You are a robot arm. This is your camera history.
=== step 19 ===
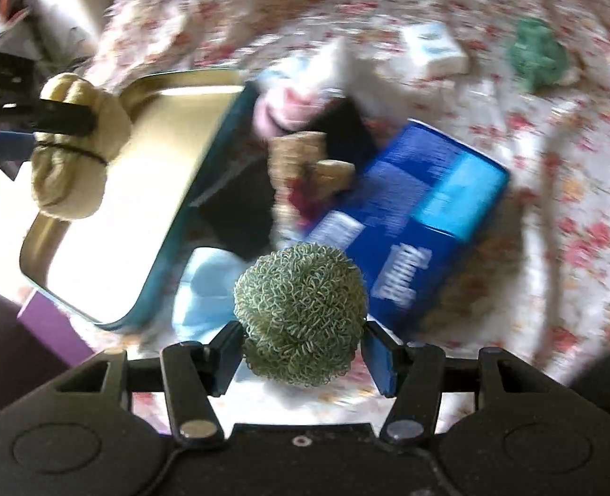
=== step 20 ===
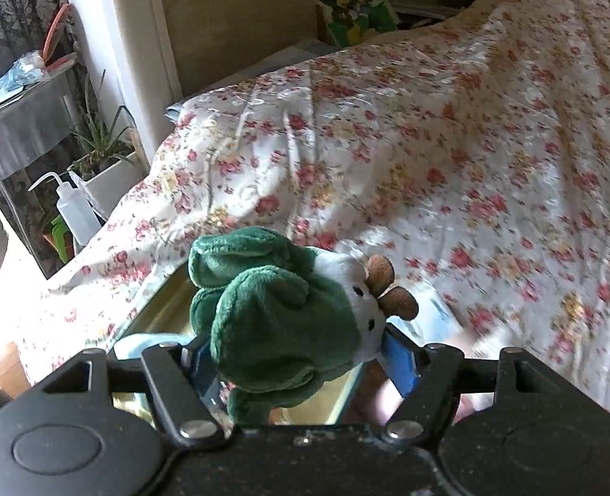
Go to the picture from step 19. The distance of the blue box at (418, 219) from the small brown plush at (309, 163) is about 8.3 centimetres.
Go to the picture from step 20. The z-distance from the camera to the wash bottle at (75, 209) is 54.8 centimetres.
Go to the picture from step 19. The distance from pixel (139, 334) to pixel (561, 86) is 50.6 centimetres.
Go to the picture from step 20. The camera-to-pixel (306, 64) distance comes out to 45.7 centimetres.
